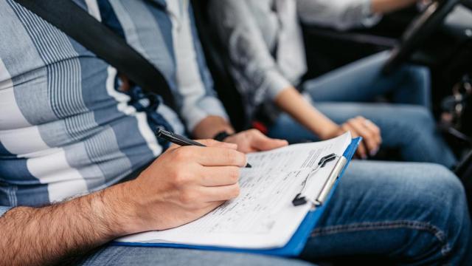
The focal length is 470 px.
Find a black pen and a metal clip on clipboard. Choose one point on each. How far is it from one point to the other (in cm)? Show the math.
Black pen: at (181, 140), depth ≈ 64.7 cm
Metal clip on clipboard: at (327, 183), depth ≈ 57.6 cm
Difference across the image ≈ 19.3 cm
Depth difference = 64.7 - 57.6 = 7.1 cm
Distance = sqrt(difference across the image^2 + depth difference^2) = sqrt(19.3^2 + 7.1^2) = 20.6 cm
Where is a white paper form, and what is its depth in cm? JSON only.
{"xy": [260, 201], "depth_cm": 62.4}
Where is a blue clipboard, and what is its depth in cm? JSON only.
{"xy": [295, 239], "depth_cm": 53.7}
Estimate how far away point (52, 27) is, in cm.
70.8
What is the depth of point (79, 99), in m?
0.736
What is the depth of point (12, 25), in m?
0.663
